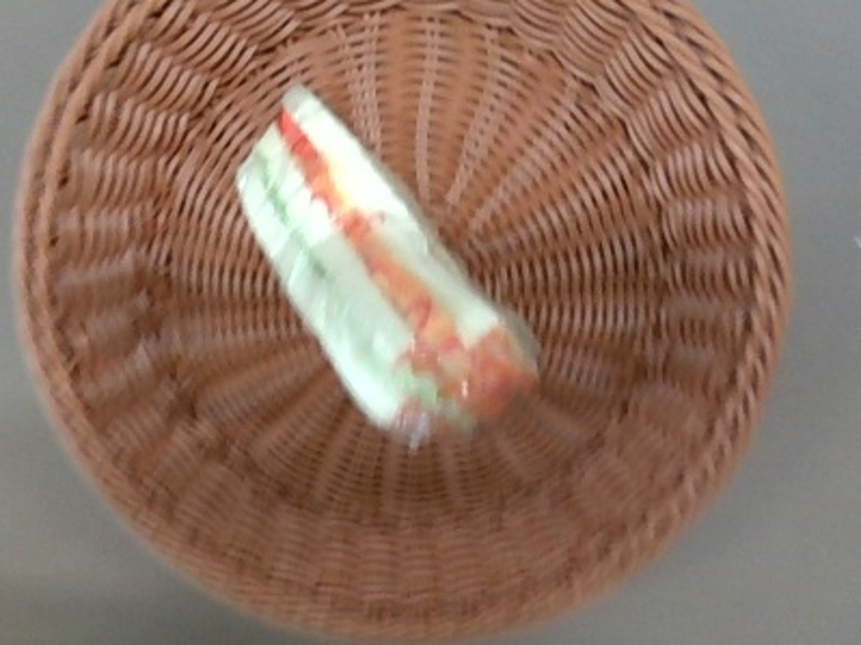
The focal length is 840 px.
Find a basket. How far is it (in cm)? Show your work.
Location: (525, 72)
Edges: (18, 261), (788, 261)
Apparent size = 788 - 18 = 770 px
Physical size ≈ 28.7 cm
Depth = focal length × physical size / apparent size = 840 × 28.7 / 770 = 31.3 cm
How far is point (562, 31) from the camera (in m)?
0.311
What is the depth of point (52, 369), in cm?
33.2
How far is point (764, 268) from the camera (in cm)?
30.3
